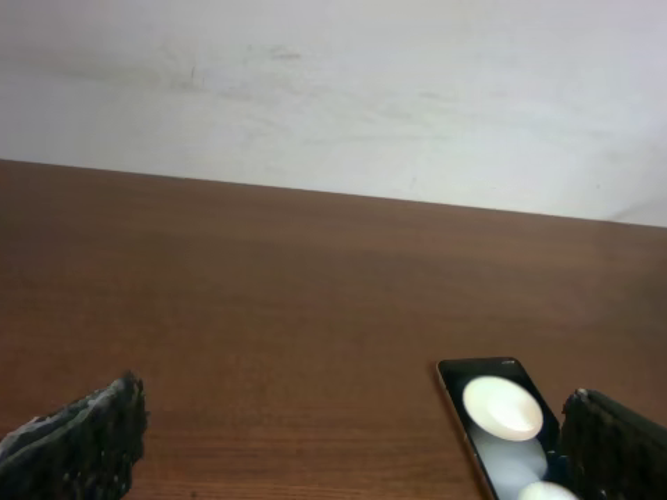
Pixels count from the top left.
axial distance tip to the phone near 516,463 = 12.5 cm.
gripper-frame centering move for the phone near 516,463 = 9.7 cm to the right; 17.3 cm down.
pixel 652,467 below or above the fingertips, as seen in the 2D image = Below.
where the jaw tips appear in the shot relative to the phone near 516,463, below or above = Above.
